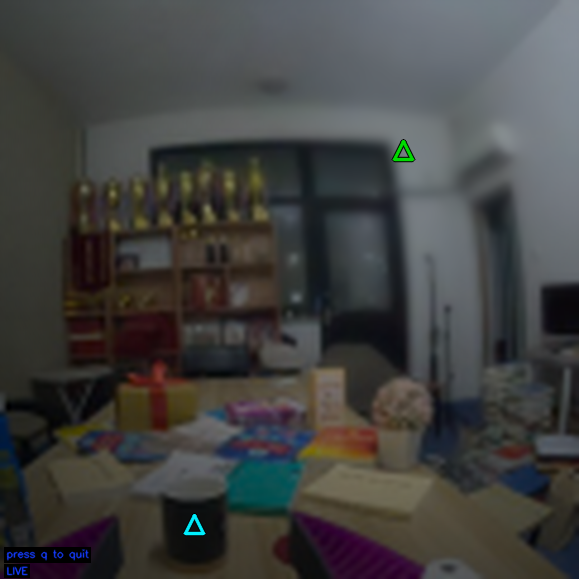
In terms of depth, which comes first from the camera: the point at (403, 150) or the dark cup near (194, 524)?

the dark cup near (194, 524)

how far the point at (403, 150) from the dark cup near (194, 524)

14.2ft

